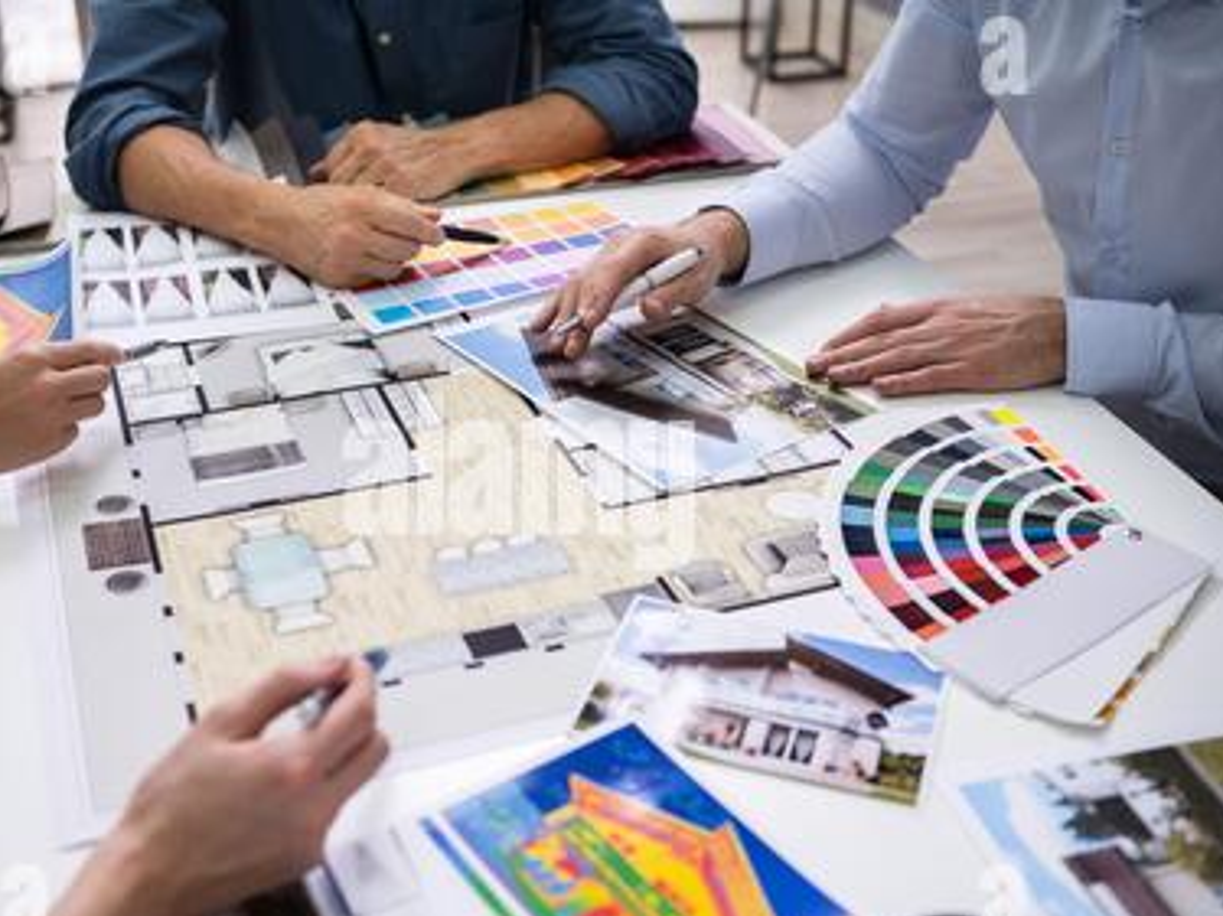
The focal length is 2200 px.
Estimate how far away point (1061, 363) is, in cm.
142.1
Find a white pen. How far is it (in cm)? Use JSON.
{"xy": [644, 285], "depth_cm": 149.4}
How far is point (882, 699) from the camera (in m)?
1.17
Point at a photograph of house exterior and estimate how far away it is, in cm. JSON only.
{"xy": [774, 695], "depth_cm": 116.6}
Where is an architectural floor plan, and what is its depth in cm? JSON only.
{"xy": [389, 529], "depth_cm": 128.6}
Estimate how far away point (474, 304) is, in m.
1.53
